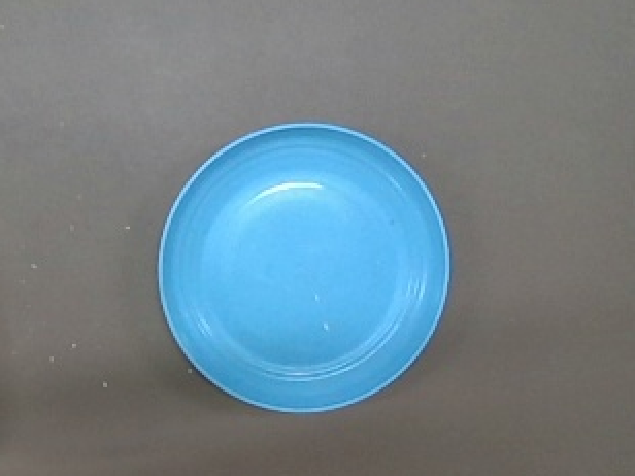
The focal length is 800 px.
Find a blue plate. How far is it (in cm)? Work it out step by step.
Position in the image: (304, 248)
Endpoints: (159, 267), (448, 267)
Size in pixels = 448 - 159 = 289 px
True size ~ 19.8 cm
Distance from the camera = focal length * true size / size in pixels = 800 * 19.8 / 289 = 54.8 cm
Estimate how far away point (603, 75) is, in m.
0.546
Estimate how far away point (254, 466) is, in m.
0.592
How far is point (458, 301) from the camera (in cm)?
57.2
